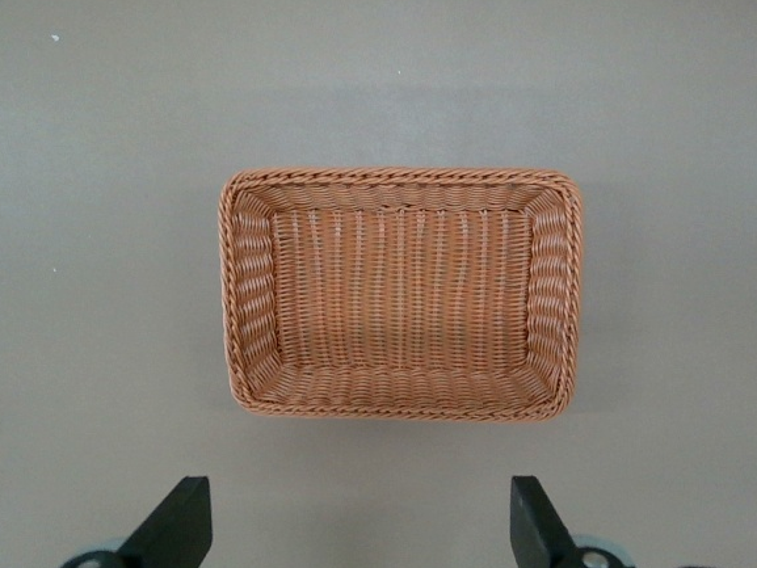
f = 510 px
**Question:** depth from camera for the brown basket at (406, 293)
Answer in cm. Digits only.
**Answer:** 54.9

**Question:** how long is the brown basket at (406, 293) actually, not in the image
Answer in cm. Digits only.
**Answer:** 34.4

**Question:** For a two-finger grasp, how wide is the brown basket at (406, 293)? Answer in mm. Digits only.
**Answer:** 245

